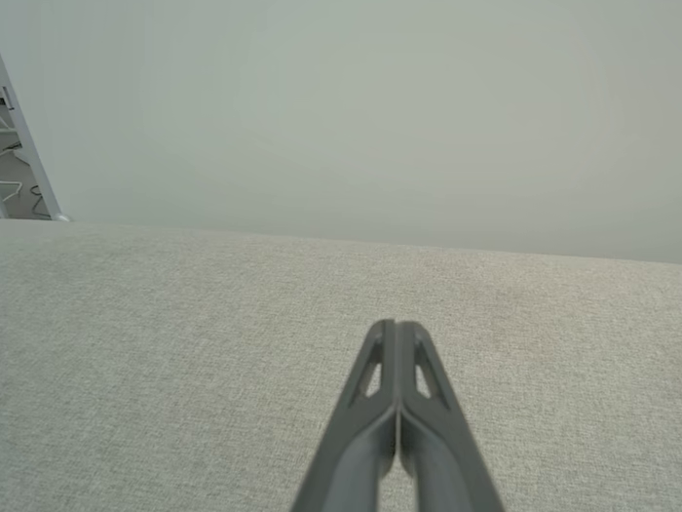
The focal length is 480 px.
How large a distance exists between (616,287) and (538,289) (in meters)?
0.07

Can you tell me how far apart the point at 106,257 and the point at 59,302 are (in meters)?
0.08

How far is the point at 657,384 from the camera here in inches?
10.96

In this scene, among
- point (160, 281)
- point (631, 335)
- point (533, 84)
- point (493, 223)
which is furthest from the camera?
point (493, 223)

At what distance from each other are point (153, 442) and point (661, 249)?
0.63m

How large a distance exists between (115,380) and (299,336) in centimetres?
11.8

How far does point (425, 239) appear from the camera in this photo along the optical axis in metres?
0.69

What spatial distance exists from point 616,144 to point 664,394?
0.38m

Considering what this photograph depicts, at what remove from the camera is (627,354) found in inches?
12.00

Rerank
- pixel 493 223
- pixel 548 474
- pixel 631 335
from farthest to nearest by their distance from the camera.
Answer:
pixel 493 223 → pixel 631 335 → pixel 548 474

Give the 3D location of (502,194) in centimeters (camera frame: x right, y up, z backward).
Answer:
(21.2, 8.1, -62.7)

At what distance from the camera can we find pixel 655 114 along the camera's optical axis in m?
0.53

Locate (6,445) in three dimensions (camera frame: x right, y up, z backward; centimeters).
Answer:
(-18.6, -10.5, -26.8)

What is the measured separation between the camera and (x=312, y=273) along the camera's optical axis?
42.1cm

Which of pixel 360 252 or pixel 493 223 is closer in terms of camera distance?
pixel 360 252

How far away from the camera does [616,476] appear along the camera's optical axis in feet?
0.73

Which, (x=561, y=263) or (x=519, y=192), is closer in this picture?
(x=561, y=263)

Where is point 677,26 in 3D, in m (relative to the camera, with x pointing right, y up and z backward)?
(0.350, 0.240, -0.481)

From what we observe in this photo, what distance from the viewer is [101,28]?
2.267ft

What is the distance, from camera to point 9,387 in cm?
30.7

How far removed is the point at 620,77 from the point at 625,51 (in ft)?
0.09

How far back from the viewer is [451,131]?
0.61m

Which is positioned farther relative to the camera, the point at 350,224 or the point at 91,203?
the point at 91,203
